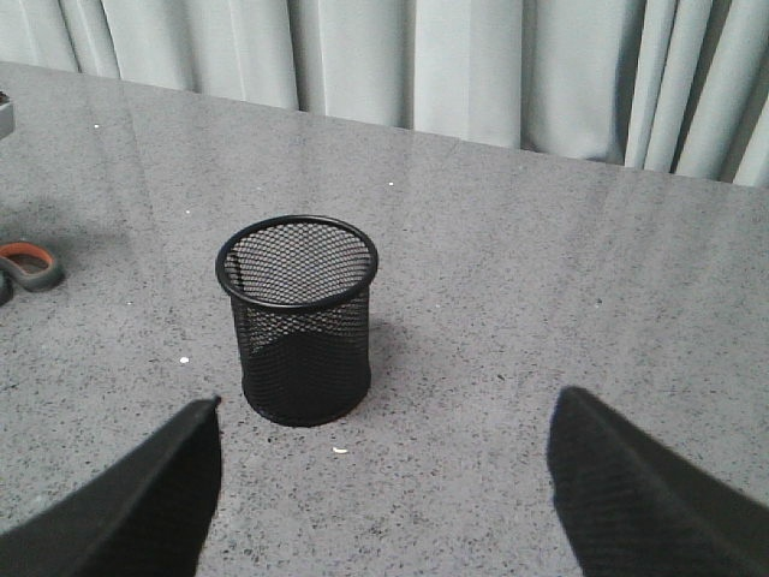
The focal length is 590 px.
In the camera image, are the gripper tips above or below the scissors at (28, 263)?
The gripper tips appear below the scissors at (28, 263) in the camera image.

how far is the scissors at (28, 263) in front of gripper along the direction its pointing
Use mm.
About 340 mm, forward only.

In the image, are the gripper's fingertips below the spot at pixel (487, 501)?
No.

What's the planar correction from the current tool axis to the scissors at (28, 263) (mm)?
The gripper should go 276 mm left and 82 mm down.

